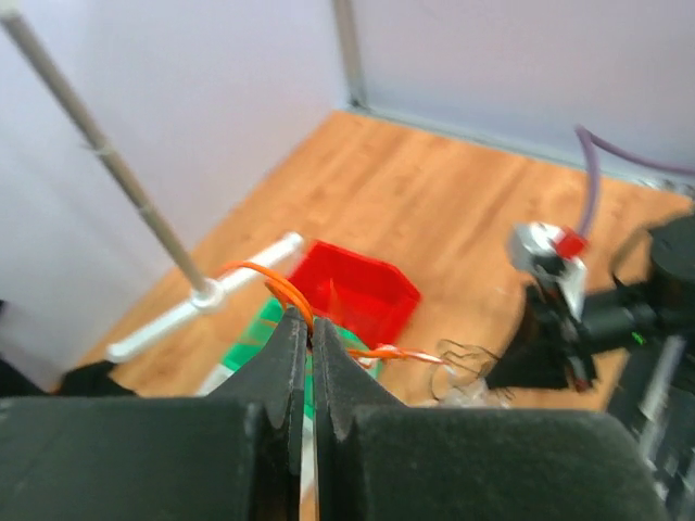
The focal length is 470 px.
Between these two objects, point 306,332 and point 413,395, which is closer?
point 306,332

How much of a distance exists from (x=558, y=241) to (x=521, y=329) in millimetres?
103

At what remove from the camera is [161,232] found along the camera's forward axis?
2.021ft

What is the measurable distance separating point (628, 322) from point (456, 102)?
0.700 metres

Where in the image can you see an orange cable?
[278, 284]

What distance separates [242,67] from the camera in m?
0.832

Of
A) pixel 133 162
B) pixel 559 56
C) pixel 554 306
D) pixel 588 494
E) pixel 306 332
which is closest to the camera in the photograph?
pixel 588 494

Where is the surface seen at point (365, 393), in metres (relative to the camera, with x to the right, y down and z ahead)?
(0.003, 0.024, 0.085)

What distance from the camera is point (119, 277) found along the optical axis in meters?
0.773

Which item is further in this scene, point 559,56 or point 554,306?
point 559,56

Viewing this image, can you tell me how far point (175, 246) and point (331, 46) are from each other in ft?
1.979

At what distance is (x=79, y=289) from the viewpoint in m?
0.718

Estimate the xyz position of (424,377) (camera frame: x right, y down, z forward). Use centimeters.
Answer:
(10.3, 15.9, 64.7)

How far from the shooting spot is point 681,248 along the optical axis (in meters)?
0.348

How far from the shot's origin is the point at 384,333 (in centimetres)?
64.9

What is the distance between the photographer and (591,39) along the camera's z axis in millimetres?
766

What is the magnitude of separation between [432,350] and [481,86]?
551mm

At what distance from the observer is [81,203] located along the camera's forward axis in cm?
67.4
